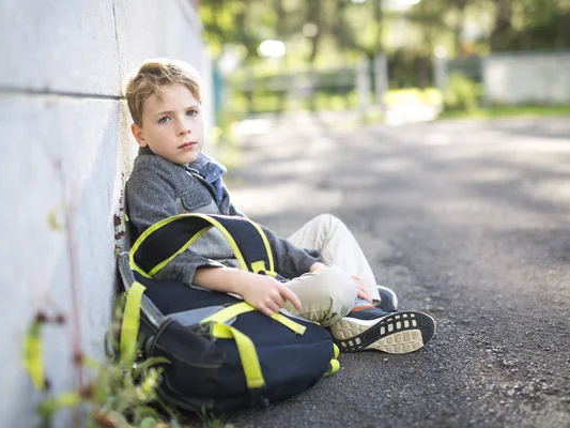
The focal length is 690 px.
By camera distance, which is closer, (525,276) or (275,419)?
(275,419)

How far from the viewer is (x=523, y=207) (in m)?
5.92

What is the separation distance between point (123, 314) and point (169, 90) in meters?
0.93

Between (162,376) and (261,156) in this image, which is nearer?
(162,376)

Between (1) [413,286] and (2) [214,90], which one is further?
(2) [214,90]

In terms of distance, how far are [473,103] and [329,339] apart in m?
19.8

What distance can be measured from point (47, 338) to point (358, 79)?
2337 centimetres

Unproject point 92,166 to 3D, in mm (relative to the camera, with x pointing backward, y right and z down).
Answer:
(-2302, -641, -159)

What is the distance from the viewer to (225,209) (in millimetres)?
2936

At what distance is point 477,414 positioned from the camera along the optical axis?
7.19 feet

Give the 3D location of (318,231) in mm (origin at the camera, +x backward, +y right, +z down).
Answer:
(-3272, 157, 84)

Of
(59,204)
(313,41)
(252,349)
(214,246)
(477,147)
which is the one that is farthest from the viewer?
(313,41)

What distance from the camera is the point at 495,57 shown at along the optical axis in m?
21.7

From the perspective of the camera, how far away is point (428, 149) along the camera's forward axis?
11.4 m

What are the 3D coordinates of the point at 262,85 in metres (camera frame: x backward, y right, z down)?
(-25.09, -0.82, -4.69)

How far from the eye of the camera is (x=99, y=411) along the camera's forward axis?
1.86 meters

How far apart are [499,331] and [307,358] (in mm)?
1065

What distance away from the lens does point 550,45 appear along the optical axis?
2998 cm

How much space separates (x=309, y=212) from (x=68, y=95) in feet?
14.1

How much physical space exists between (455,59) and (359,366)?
69.5 feet

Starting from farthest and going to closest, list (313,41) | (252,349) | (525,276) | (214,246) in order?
(313,41), (525,276), (214,246), (252,349)

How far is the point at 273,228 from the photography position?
5505 millimetres

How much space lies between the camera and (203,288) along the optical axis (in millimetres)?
2485
